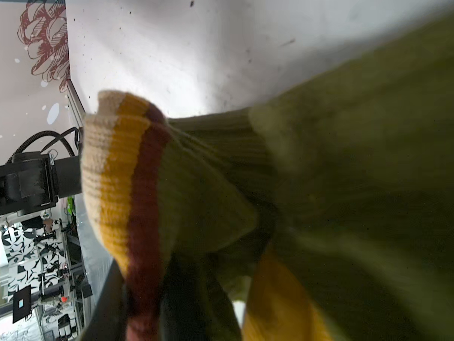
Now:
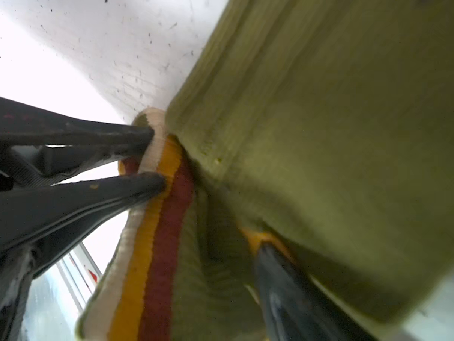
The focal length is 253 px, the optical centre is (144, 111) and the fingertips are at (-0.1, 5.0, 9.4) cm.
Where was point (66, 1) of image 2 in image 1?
[146, 3]
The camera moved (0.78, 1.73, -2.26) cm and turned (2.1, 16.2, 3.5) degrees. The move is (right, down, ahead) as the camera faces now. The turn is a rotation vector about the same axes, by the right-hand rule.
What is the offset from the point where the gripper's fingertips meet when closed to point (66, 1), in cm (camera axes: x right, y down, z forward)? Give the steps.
Match in image 1: (146, 3)
Lens distortion: small
With the camera's turn undone = (146, 3) rotated by (-2.1, -16.2, -3.5) degrees = (67, 12)
Shift in y = 12 - 1 = 11 px
Pixels from centre = 12 - 111 = -99 px
Depth = (focal length * move down - pixels from centre * move ahead) / shift = (253 * 1.73 - (-99) * (-2.26)) / 11 = (437.69 - 223.74) / 11 = 213.95 / 11 = 19.4 cm
Right of the camera ≈ -6.0 cm
Down from the camera ≈ -7.9 cm
Offset = (right, down, depth) - fingertips = (-6.0, -7.9, 19.4) - (-0.1, 5.0, 9.4) = (-5.9, -12.9, 10.0) cm
Between the fingers? no
